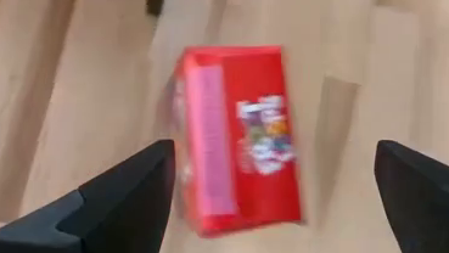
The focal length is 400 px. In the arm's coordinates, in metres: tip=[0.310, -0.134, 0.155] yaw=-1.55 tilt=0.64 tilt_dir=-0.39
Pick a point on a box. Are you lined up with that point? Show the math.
Box: pixel (236, 139)
Going straight down, the gripper lands at: (238, 166)
Offset right in the image ≈ -0.001 m
Offset up in the image ≈ 0.010 m
Image right, in the arm's axes = (cos(yaw), sin(yaw)) = (cos(-1.55), sin(-1.55)) = (0.021, -1.000)
Image up, in the arm's axes = (-sin(yaw), cos(yaw)) = (1.000, 0.021)
Move = offset right × image right + offset up × image up = -0.001 × (0.021, -1.000) + 0.010 × (1.000, 0.021) = (0.010, 0.001) m
Goal = tip + move = (0.310, -0.134) + (0.010, 0.001) = (0.320, -0.133) m
Distance to move = √(0.010² + 0.001²) = 0.010 m
Lined up (within 0.02 m)? 0.010 < 0.02, so yes
